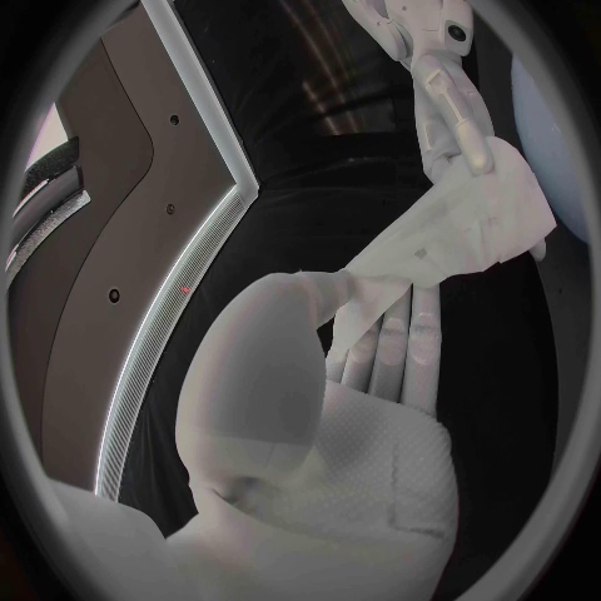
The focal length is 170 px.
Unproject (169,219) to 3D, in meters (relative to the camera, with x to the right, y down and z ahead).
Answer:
(-0.903, -0.442, 0.904)

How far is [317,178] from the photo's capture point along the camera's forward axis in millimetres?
1115

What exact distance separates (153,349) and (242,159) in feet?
4.553

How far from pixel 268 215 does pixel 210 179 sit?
52.5cm

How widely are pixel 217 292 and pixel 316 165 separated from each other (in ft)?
3.342

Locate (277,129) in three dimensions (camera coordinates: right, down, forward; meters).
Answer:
(-0.191, -1.034, 1.034)

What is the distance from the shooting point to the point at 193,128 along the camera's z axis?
0.841 meters

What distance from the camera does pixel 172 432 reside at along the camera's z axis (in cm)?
68.9

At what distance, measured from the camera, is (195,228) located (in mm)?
1081

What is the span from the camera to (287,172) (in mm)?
1257

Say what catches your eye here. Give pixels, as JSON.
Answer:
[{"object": "mask", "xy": [465, 233]}]

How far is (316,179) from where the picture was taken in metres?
1.120

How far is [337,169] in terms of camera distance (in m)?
1.032

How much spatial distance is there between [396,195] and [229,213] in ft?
3.956

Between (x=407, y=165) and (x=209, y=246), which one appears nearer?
(x=407, y=165)

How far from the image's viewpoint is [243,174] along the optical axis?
1272mm

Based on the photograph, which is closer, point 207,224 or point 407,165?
point 407,165
